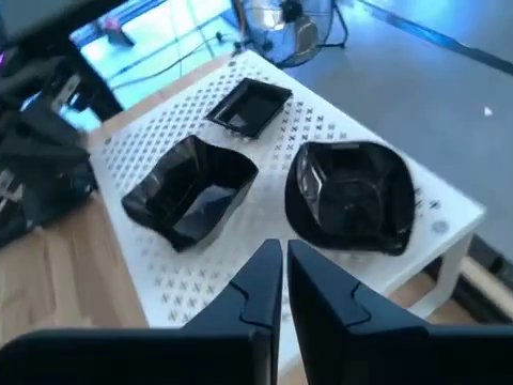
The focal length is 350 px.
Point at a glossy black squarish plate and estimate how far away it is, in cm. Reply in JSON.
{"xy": [182, 202], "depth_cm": 28.9}
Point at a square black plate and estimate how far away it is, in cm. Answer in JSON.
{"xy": [251, 106], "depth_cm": 35.2}
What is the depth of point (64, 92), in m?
0.370
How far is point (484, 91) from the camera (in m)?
1.582
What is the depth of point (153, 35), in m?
2.740
